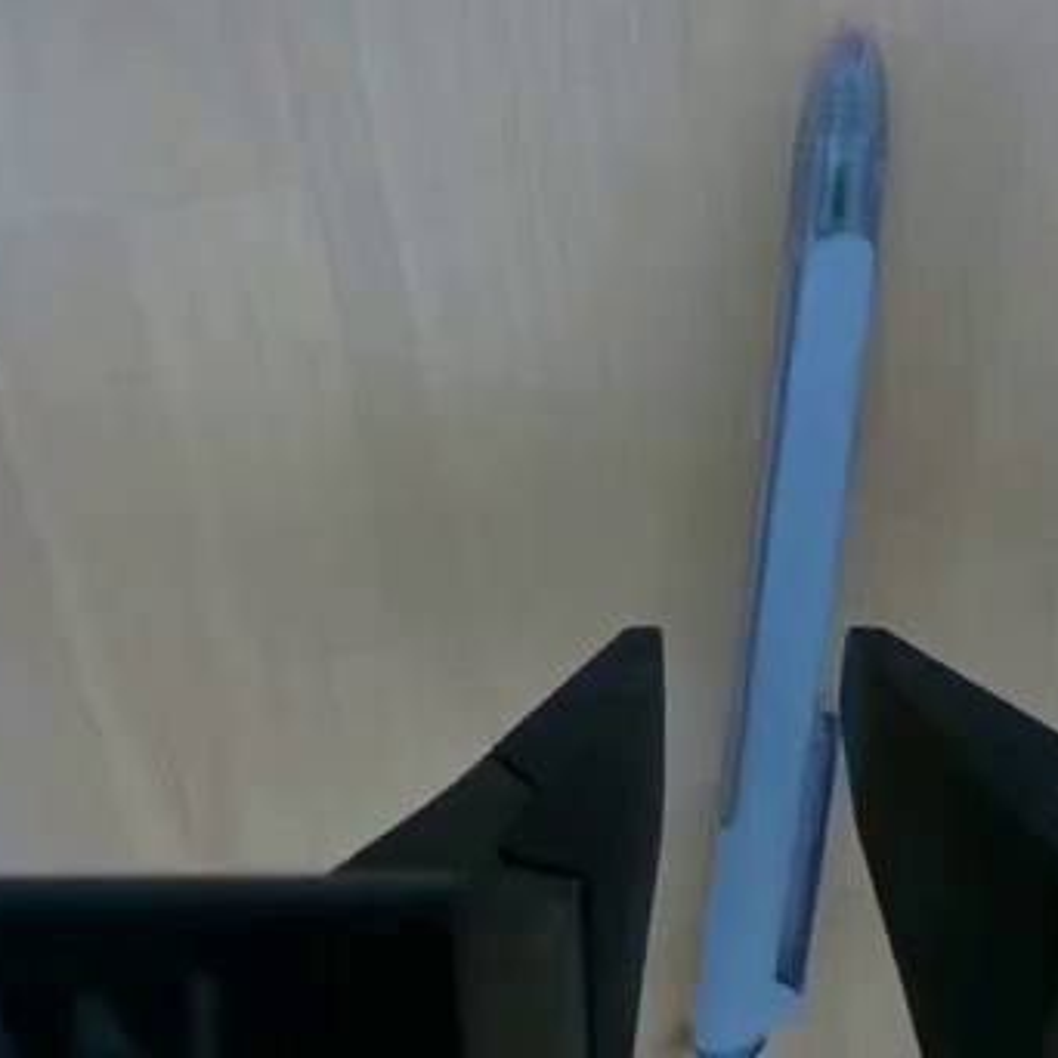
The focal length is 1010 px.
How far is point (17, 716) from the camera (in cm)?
14.3
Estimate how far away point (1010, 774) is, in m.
0.07
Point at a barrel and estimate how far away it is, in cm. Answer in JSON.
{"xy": [778, 796], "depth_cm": 13.8}
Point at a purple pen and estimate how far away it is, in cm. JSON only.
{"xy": [830, 317], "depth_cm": 12.2}
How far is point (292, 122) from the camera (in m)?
0.12
